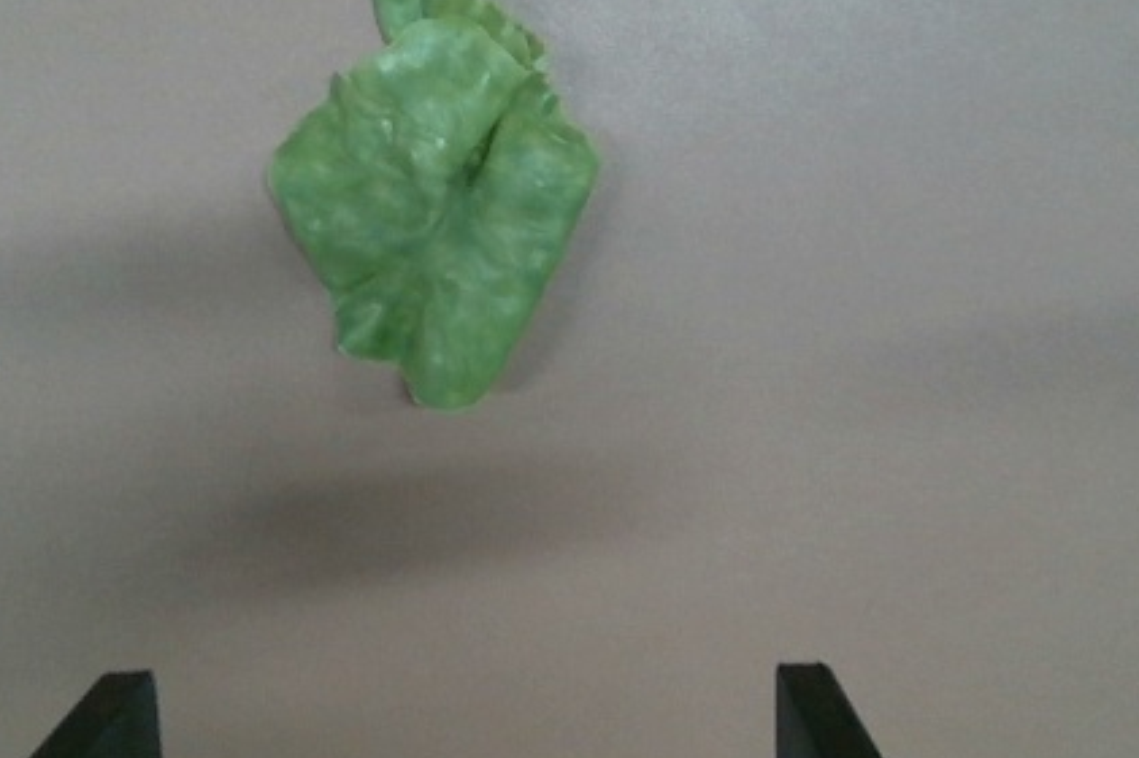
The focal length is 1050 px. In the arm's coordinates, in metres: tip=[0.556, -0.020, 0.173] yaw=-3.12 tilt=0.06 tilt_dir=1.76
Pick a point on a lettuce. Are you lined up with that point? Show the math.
Lettuce: at (439, 209)
Going straight down, the gripper lands at: (494, 390)
Offset right in the image ≈ -0.015 m
Offset up in the image ≈ 0.061 m
Image right, in the arm's axes = (cos(yaw), sin(yaw)) = (cos(-3.12), sin(-3.12)) = (-1.000, -0.022)
Image up, in the arm's axes = (-sin(yaw), cos(yaw)) = (0.022, -1.000)
Move = offset right × image right + offset up × image up = -0.015 × (-1.000, -0.022) + 0.061 × (0.022, -1.000) = (0.016, -0.061) m
Goal = tip + move = (0.556, -0.020) + (0.016, -0.061) = (0.572, -0.081) m
Distance to move = √(0.016² + (-0.061)²) = 0.063 m
Lined up (within 0.02 m)? 0.063 ≥ 0.02, so no
